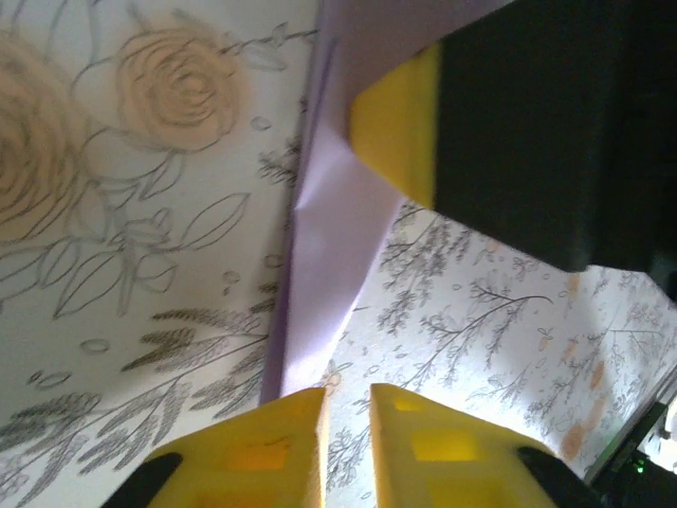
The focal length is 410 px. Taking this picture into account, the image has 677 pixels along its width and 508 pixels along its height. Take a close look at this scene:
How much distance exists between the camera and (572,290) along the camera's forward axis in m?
0.244

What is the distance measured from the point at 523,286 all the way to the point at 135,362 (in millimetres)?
177

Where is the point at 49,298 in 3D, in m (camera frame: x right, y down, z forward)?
(-0.061, 0.009, 0.085)

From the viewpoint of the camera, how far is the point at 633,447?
1.244 ft

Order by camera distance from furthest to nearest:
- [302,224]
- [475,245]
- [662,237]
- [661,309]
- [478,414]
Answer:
[661,309], [478,414], [475,245], [302,224], [662,237]

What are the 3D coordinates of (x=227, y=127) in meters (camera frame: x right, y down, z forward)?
(-0.028, -0.031, 0.101)

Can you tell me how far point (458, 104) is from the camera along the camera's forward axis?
0.085m

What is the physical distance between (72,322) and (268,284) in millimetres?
47

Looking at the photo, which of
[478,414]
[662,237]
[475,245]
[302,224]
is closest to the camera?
[662,237]

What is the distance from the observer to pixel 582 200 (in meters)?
0.080

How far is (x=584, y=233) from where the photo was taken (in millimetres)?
83

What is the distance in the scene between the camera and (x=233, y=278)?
11.0 centimetres

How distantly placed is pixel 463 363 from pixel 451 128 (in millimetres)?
129

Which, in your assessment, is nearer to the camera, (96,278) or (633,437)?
(96,278)

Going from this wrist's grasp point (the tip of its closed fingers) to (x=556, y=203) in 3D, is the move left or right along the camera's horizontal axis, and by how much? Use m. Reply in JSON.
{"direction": "right", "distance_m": 0.041}

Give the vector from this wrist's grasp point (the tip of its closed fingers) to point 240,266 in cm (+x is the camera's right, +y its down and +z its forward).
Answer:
(-2.9, -3.1, 1.7)

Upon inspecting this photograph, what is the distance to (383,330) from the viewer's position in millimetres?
150

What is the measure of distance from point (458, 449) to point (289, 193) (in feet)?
0.248

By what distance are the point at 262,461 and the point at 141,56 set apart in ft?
0.280

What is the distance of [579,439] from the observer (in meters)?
0.307

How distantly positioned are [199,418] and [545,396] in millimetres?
218

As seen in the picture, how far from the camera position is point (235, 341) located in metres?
0.114

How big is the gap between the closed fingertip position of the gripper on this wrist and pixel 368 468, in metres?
0.082

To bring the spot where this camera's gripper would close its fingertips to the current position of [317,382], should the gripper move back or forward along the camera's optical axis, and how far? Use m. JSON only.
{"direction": "forward", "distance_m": 0.041}

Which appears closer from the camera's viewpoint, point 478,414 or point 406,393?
point 406,393

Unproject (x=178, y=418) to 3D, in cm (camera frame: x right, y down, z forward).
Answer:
(-4.3, 4.3, 10.8)

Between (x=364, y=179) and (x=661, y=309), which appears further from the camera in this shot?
(x=661, y=309)
